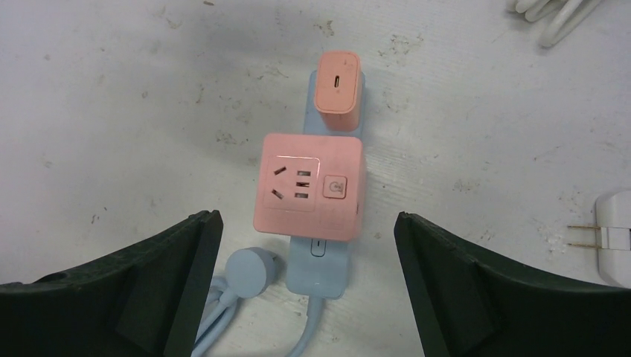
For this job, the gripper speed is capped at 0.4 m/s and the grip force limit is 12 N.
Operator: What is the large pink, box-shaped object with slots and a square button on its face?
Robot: A socket adapter
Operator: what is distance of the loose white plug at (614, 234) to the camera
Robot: 21.2 centimetres
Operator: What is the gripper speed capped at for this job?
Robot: The gripper speed is capped at 0.4 m/s.
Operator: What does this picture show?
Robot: Two pink plug-in adapters sit on a light blue power strip on a scuffed pale surface, with other plugs and cables nearby and black gripper fingers in the foreground.
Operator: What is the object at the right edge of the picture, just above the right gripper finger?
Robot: It is a white plug with metal prongs.
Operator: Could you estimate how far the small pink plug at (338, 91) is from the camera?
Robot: 20.5 centimetres
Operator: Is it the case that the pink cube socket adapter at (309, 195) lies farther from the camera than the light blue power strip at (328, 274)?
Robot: no
